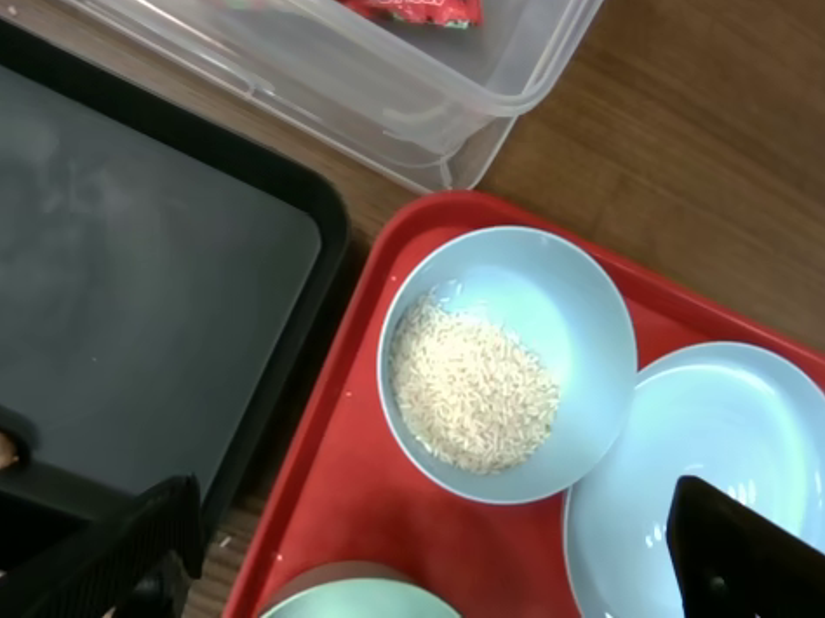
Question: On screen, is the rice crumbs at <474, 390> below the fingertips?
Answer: No

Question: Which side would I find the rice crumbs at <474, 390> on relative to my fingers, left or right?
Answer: right

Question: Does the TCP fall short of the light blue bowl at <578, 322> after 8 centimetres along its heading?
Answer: Yes

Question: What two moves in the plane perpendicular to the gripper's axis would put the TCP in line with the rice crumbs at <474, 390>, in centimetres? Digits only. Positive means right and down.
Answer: 1.8, 8.8

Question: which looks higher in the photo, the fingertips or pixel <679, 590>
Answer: The fingertips

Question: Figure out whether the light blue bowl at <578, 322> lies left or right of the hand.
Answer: right

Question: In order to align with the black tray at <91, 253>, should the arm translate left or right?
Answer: left

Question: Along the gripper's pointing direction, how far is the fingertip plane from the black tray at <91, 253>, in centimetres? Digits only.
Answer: 16.0

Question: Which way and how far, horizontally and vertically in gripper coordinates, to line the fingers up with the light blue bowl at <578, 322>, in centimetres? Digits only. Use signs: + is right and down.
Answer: 7.0, 5.9

